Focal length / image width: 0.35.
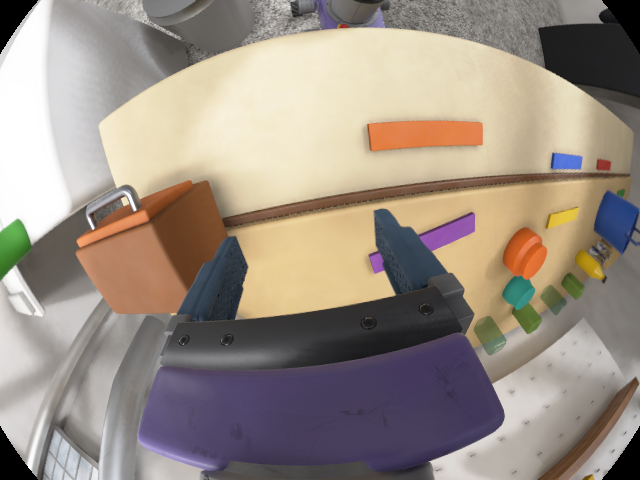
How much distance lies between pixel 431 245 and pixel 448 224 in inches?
2.31

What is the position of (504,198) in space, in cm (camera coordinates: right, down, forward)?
(44.3, -10.0, 40.1)

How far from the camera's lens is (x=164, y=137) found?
0.33 m

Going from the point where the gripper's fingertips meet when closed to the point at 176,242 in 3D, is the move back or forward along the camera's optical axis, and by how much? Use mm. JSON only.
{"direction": "forward", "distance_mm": 86}

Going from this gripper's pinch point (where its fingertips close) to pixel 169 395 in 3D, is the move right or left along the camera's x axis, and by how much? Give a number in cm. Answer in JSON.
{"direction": "left", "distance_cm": 3.3}

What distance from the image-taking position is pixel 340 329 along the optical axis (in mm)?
59

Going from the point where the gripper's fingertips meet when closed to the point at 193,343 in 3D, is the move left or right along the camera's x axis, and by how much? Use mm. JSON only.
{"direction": "left", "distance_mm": 32}

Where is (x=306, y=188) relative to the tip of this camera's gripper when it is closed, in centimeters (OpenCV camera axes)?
(-1.6, -9.5, 25.1)

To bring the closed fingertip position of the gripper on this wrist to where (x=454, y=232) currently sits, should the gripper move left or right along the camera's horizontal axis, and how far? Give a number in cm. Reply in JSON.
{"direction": "right", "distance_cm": 30.2}

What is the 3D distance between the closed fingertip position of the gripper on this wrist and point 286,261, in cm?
30.3

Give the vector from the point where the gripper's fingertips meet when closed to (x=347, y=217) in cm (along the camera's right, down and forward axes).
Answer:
(6.0, -4.1, 25.3)

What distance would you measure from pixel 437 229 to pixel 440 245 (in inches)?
1.71

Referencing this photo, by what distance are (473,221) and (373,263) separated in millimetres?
250

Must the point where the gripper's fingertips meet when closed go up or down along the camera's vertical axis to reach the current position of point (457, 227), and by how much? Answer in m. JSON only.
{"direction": "up", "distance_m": 0.027}

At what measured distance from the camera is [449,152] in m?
0.38

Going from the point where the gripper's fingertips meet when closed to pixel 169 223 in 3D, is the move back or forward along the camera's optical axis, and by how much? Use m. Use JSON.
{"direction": "forward", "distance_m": 0.076}

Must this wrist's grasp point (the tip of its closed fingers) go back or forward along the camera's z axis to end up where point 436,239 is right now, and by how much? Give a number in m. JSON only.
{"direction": "forward", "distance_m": 0.277}

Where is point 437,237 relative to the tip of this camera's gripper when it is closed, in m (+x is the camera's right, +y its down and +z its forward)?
(0.258, -0.005, 0.275)

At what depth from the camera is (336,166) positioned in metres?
0.39

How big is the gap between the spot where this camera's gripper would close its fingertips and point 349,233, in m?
0.28
